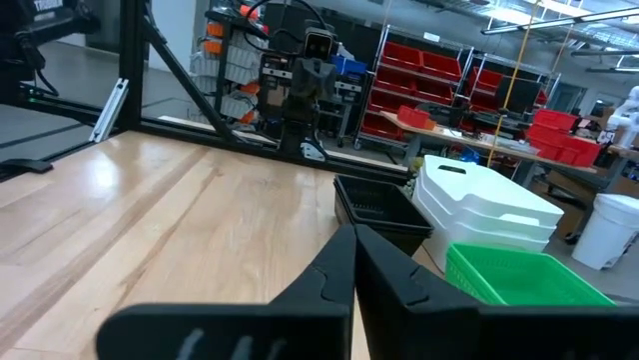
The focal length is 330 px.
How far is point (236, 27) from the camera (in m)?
2.341
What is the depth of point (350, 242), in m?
0.089
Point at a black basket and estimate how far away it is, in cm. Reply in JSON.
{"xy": [373, 204], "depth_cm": 54.7}
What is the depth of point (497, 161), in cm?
302.7
